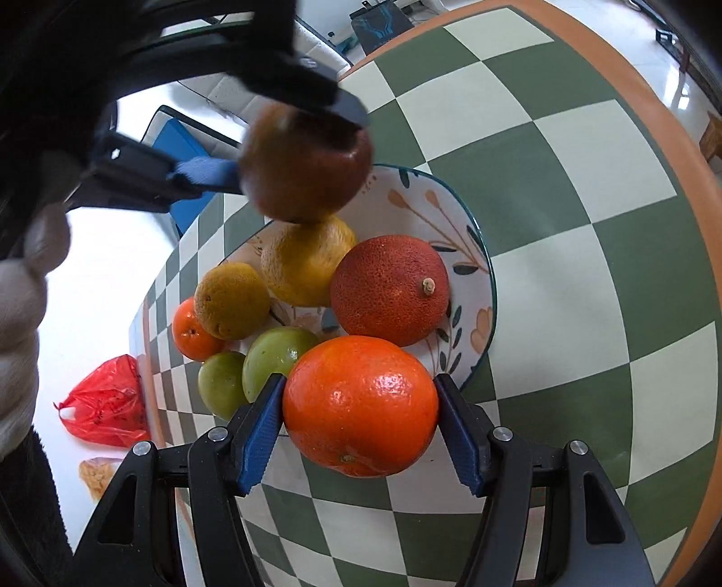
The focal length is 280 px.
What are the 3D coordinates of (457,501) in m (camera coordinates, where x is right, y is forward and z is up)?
(0.062, 0.135, -0.122)

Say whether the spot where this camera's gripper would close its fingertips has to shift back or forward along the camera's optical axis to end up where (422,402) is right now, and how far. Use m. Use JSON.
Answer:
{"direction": "back", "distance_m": 0.039}

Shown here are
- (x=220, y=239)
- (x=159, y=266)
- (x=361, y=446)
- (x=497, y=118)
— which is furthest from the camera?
(x=159, y=266)

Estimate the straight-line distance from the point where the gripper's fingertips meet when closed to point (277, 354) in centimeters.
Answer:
5.3

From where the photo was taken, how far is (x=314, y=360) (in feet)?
0.319

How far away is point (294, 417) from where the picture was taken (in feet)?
0.303

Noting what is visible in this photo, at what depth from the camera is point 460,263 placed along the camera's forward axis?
0.130m

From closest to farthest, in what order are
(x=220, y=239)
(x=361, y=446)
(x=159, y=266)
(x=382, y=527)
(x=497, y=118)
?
(x=361, y=446) < (x=497, y=118) < (x=382, y=527) < (x=220, y=239) < (x=159, y=266)

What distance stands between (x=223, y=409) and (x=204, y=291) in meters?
0.092

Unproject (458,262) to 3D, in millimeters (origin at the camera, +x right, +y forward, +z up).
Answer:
(50, 132, 22)

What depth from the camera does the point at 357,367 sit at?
0.090m

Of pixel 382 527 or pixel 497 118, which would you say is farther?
pixel 382 527

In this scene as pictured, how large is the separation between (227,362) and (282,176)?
15.6cm

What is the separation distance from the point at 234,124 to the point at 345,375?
198.4 cm

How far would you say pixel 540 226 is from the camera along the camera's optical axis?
0.122 meters

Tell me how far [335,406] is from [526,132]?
18.1 cm

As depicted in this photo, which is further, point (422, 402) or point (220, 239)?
point (220, 239)

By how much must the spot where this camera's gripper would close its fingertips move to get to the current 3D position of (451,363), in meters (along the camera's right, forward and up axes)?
(0.044, 0.000, 0.008)

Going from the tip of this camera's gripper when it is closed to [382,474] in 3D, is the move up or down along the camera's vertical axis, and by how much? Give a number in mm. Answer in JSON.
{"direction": "down", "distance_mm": 27}

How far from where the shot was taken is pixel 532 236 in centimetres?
12.5

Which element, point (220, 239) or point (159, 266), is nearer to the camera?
point (220, 239)

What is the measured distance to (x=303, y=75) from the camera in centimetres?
6.5

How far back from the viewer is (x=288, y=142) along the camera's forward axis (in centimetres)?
9.2

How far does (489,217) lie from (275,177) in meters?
0.114

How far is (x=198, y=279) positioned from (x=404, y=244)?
326 mm

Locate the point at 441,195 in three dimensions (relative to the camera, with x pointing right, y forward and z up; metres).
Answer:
(0.041, 0.128, 0.056)

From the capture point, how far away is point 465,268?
12.7 centimetres
